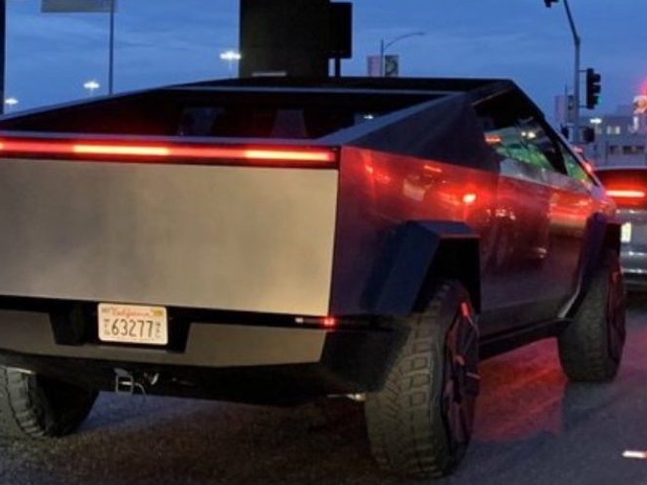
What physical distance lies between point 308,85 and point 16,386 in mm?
2404

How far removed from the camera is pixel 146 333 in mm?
5849

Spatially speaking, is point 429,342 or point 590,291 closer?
point 429,342

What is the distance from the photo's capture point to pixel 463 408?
22.0 ft

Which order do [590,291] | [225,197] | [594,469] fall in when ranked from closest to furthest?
1. [225,197]
2. [594,469]
3. [590,291]

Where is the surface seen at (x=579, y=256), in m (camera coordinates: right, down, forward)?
(1.61, 0.09, 9.03)

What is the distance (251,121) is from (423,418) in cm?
231

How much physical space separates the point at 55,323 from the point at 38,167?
2.16 ft

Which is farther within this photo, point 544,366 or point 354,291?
point 544,366

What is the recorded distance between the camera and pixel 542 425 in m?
8.08

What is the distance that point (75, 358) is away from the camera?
237 inches

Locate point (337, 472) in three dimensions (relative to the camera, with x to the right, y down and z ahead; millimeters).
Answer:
(66, 1087, 6779)

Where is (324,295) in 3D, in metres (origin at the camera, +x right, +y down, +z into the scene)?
(0.01, 0.21, 5.57)

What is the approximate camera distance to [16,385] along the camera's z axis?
7.01 m

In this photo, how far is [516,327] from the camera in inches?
315

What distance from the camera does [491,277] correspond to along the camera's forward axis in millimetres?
7321

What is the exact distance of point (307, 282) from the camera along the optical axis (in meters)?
5.56

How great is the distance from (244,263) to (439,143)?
1.41 meters

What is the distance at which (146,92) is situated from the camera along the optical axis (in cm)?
790

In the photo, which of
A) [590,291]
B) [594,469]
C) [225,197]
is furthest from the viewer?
[590,291]

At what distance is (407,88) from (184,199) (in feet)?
8.31

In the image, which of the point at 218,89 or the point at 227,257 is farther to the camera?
the point at 218,89

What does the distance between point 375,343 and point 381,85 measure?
2467 millimetres
